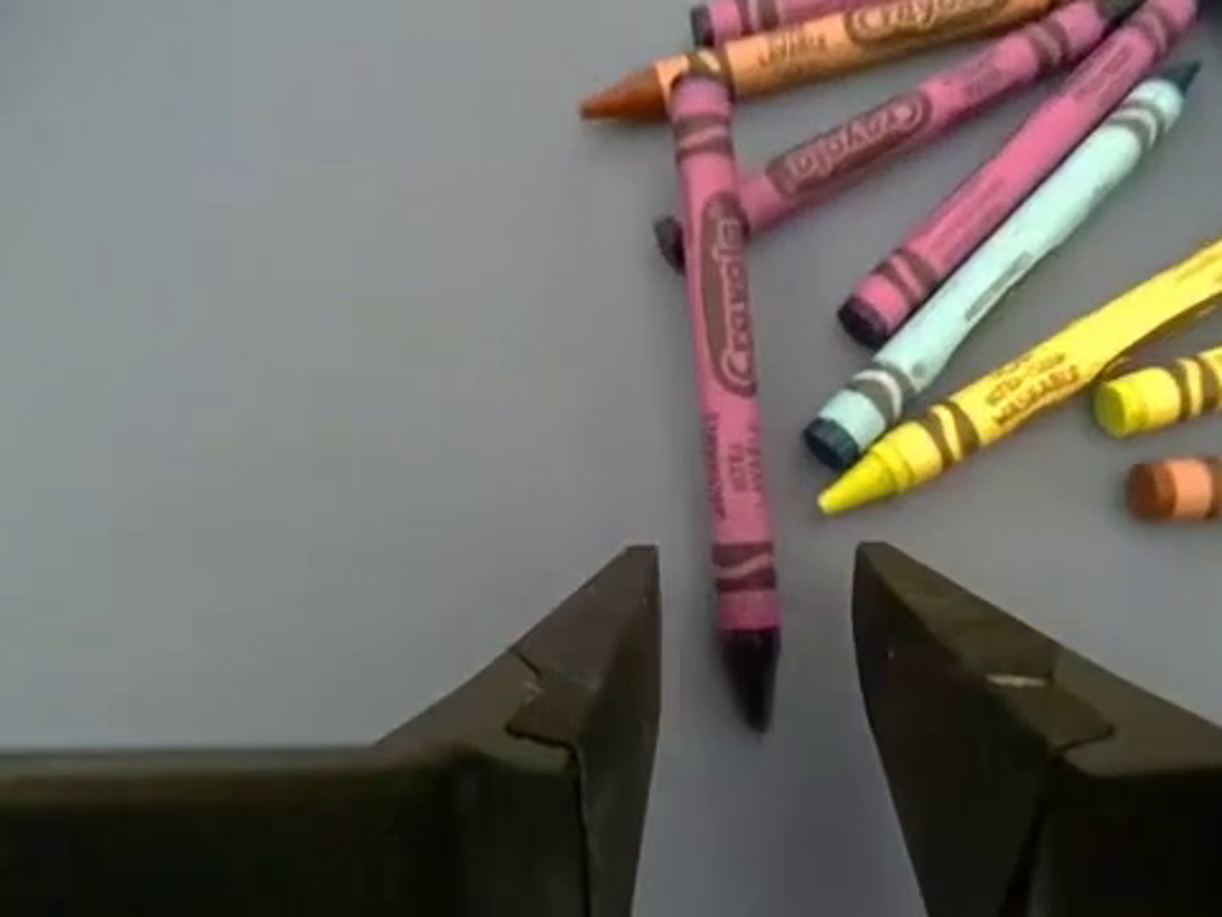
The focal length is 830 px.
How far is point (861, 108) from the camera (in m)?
0.136
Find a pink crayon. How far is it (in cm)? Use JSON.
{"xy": [1062, 123], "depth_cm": 12.7}
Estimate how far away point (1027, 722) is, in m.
0.061
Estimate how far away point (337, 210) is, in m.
0.135
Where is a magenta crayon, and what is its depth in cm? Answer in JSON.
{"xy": [698, 98], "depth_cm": 12.0}
